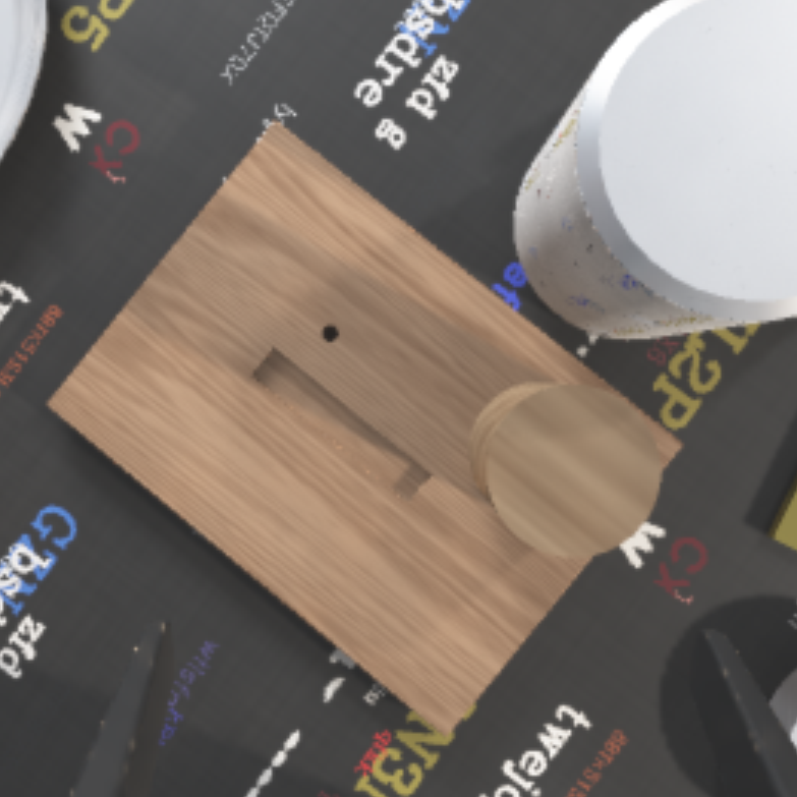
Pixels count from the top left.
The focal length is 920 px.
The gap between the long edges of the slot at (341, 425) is 1.2 centimeters.
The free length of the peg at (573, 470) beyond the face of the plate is 5.5 centimeters.
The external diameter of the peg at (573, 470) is 4.4 centimeters.
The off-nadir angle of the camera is 2 deg.
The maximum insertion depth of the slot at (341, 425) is 0.3 centimeters.
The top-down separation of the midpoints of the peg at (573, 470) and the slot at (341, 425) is 6.3 centimeters.
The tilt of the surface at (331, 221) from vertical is 90 deg.
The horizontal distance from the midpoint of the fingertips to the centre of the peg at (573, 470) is 4.3 centimeters.
